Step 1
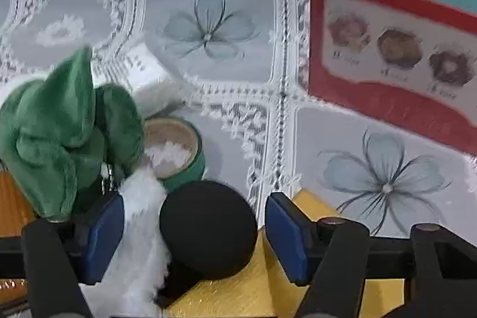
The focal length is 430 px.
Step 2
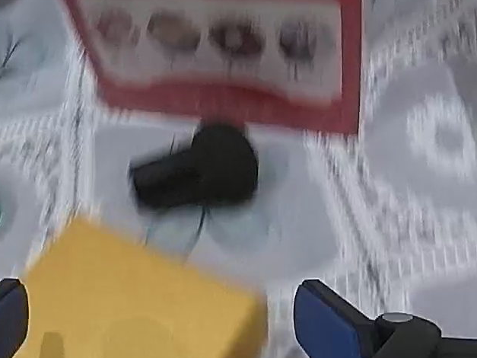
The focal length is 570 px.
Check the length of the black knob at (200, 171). around 0.057 metres
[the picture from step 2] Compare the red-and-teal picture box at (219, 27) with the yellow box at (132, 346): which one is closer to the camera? the yellow box
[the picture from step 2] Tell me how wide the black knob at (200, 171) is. around 0.032 metres
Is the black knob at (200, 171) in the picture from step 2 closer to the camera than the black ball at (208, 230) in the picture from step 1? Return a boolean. false
